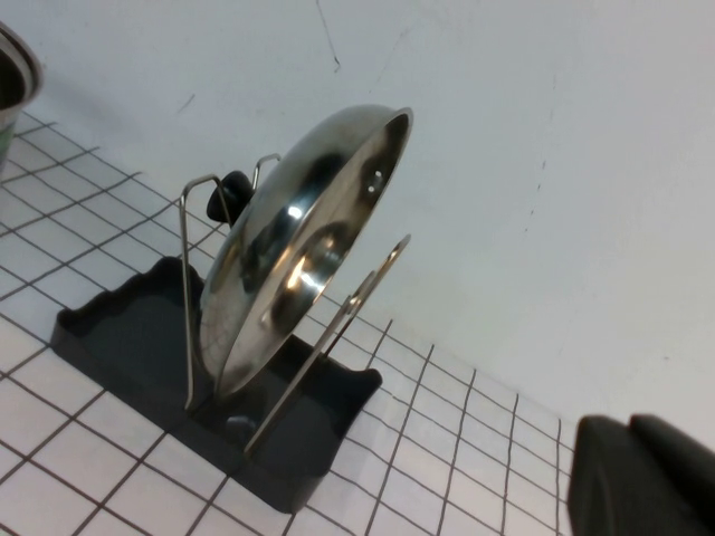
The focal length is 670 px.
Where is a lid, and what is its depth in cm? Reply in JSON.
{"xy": [284, 250], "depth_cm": 34.4}
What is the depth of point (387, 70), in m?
0.590
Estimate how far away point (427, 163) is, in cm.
61.5
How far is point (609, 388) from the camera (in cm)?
66.2
